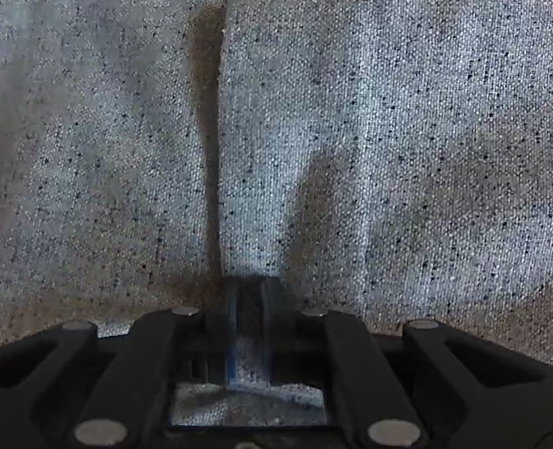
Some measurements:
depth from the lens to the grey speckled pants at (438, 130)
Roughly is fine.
16 cm

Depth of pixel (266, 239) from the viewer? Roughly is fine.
16 cm

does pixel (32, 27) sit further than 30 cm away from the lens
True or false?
false

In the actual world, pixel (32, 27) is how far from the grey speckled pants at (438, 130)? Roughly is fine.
17 cm

